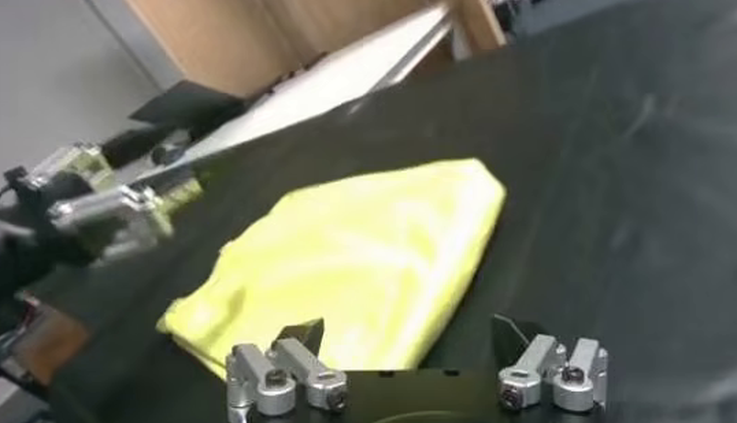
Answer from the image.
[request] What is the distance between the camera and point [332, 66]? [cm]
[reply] 130.9 cm
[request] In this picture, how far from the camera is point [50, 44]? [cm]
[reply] 278.5 cm
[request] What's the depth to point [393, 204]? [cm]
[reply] 32.2 cm
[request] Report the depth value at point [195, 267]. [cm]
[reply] 57.2 cm
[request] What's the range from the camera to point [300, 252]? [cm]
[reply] 34.8 cm
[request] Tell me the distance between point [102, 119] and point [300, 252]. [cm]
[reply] 312.6 cm
